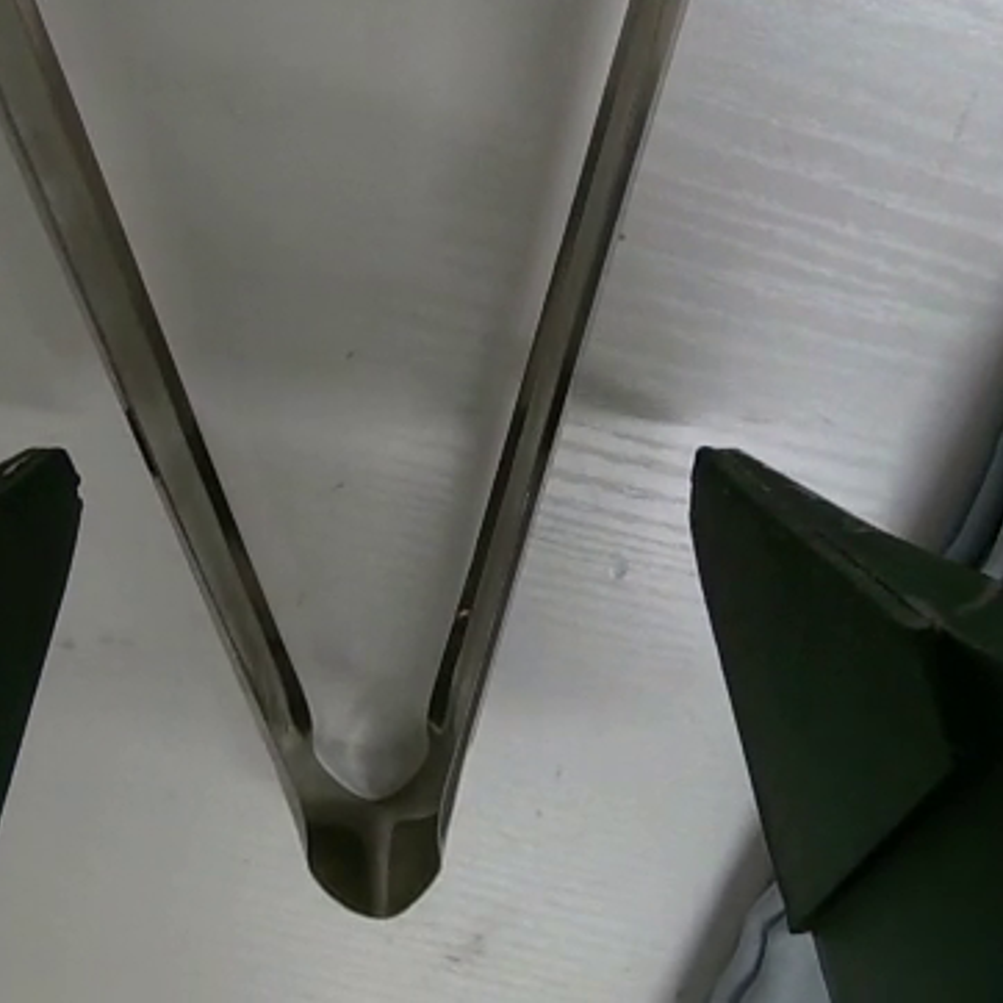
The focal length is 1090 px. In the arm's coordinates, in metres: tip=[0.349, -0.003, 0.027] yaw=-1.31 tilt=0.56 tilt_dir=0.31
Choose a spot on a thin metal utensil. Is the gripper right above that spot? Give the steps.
Thin metal utensil: at (369, 849)
Spot straight below the gripper: (381, 430)
Gap right in the image: about -0.004 m
Gap up in the image: about -0.081 m
Image right, in the arm's axes = (cos(yaw), sin(yaw)) = (cos(-1.31), sin(-1.31)) = (0.258, -0.966)
Image up, in the arm's axes = (-sin(yaw), cos(yaw)) = (0.966, 0.258)
Move = gap right * image right + gap up * image up = -0.004 * (0.258, -0.966) + (-0.081) * (0.966, 0.258) = (-0.079, -0.017) m
Target = tip + move = (0.349, -0.003) + (-0.079, -0.017) = (0.270, -0.020) m
Distance to move = sqrt((-0.079)^2 + (-0.017)^2) = 0.081 m
Lined up (within 0.02 m)? 0.081 >= 0.02, so no
